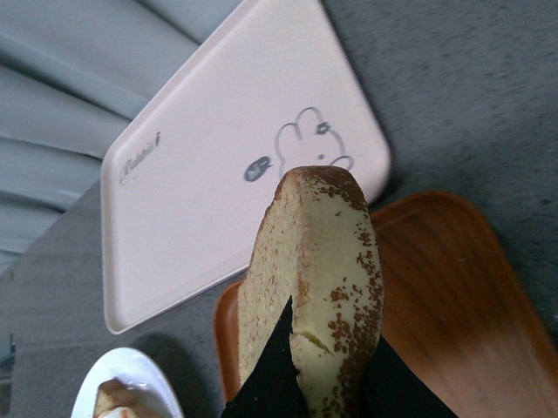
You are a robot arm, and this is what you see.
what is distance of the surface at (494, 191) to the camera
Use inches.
7.4 inches
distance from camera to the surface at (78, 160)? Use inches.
19.5 inches
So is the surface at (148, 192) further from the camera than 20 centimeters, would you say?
yes
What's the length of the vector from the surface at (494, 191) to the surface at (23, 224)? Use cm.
71.9 centimeters
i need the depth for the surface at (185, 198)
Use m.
0.376 meters
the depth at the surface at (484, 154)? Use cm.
19.5 centimeters
